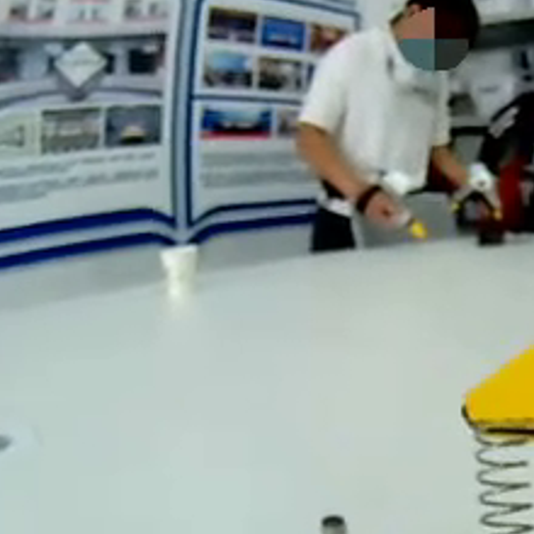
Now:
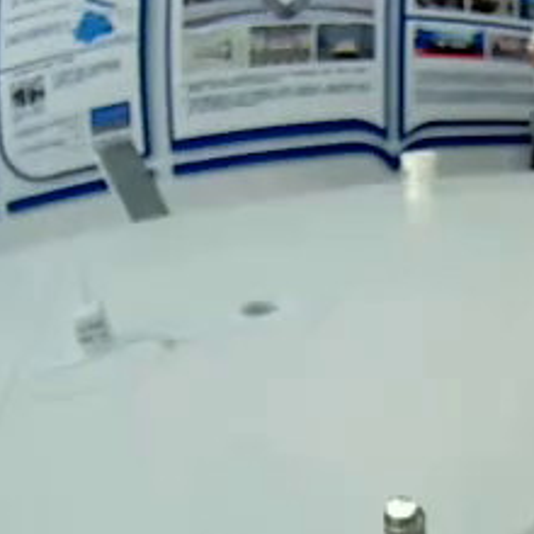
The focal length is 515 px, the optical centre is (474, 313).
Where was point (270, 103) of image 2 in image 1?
[61, 193]
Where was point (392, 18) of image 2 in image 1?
[180, 98]
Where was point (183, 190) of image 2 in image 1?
out of view
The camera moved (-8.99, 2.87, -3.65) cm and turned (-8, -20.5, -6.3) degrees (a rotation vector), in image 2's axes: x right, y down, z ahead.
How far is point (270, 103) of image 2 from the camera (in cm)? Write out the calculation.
Same point in image 1: (61, 193)
Lens distortion: too large to triangulate
Estimated depth: about 190.6 cm
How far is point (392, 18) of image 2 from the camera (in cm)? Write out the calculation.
Same point in image 1: (180, 98)
Lens distortion: too large to triangulate
Estimated depth: about 202.3 cm
